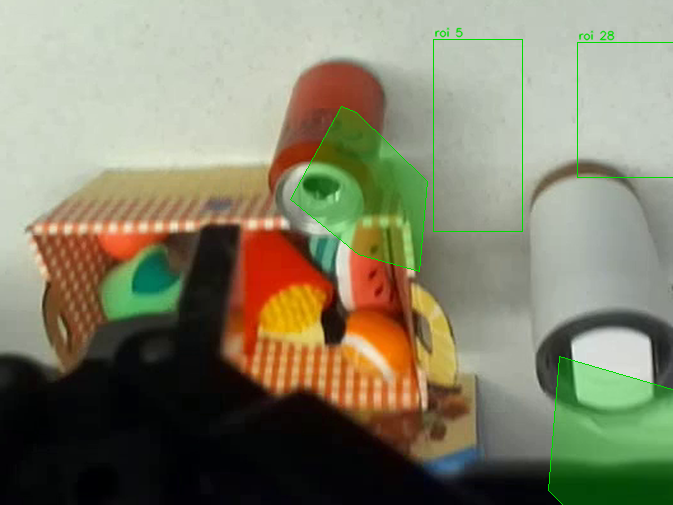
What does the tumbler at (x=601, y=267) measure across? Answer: 8.1 cm.
